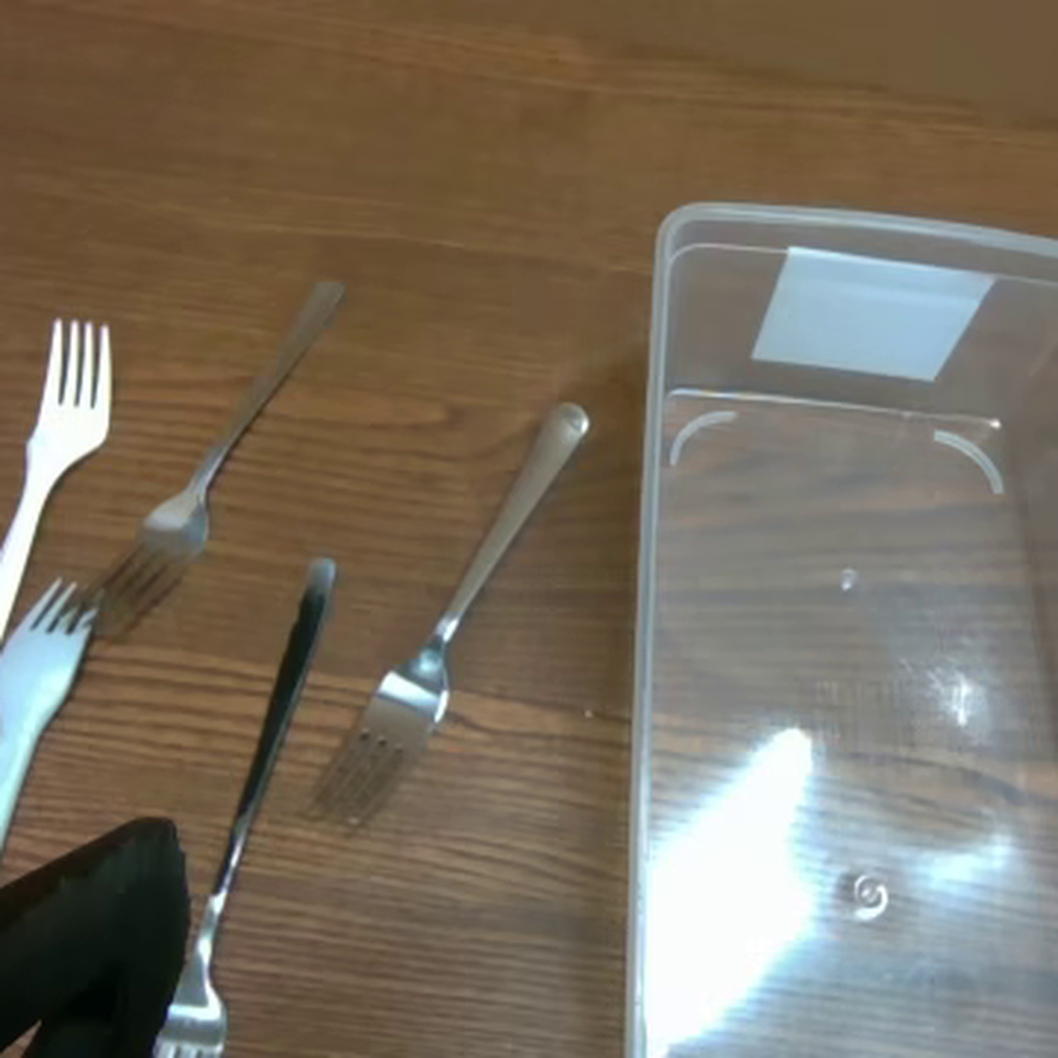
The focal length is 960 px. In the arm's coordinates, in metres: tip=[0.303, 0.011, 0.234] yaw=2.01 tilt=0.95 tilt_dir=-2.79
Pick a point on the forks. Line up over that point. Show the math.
Forks: pixel (448, 603)
Spot straight below the gripper: (552, 982)
Gap right in the image: about -0.047 m
Gap up in the image: about 0.129 m
Image right, in the arm's axes = (cos(yaw), sin(yaw)) = (cos(2.01), sin(2.01)) = (-0.425, 0.905)
Image up, in the arm's axes = (-sin(yaw), cos(yaw)) = (-0.905, -0.425)
Move = gap right * image right + gap up * image up = -0.047 * (-0.425, 0.905) + 0.129 * (-0.905, -0.425) = (-0.097, -0.097) m
Goal = tip + move = (0.303, 0.011) + (-0.097, -0.097) = (0.206, -0.086) m
Distance to move = sqrt((-0.097)^2 + (-0.097)^2) = 0.137 m
Lined up before the move (within 0.02 m)? 0.137 >= 0.02, so no
